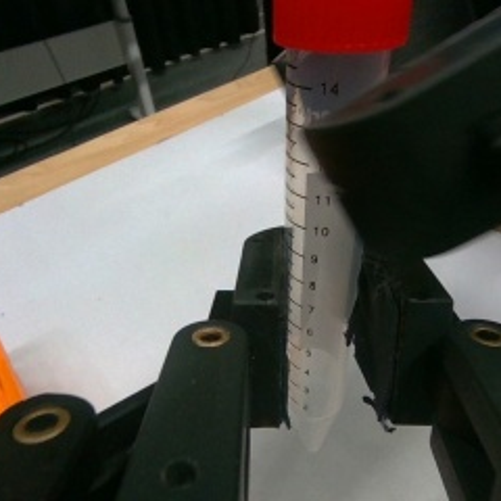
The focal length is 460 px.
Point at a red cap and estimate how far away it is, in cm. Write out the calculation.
Pixel: (330, 26)
Opposite edges: (274, 26), (408, 26)
Size in pixels = 408 - 274 = 134 px
Physical size ~ 1.8 cm
Distance from the camera = focal length * physical size / size in pixels = 460 * 1.8 / 134 = 6.2 cm
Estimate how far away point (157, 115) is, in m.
0.502
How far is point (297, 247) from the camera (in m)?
0.079
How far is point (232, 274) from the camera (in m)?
0.281
